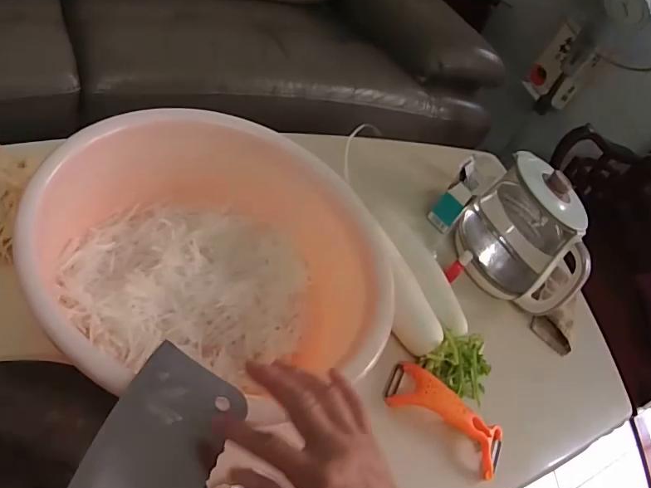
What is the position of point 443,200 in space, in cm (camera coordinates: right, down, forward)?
(19.2, -7.3, 80.6)

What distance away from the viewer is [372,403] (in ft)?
1.820

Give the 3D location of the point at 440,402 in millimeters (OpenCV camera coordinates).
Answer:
(140, 170, 562)

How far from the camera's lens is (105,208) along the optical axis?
531 mm

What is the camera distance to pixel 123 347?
43.5 centimetres

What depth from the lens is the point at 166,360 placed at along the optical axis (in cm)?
35.6

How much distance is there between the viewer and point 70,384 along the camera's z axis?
1.262ft

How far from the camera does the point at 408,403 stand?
56.2 cm

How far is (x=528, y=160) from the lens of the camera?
0.708 metres

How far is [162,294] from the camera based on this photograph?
0.486 meters

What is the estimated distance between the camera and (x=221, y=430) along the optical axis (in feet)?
1.100
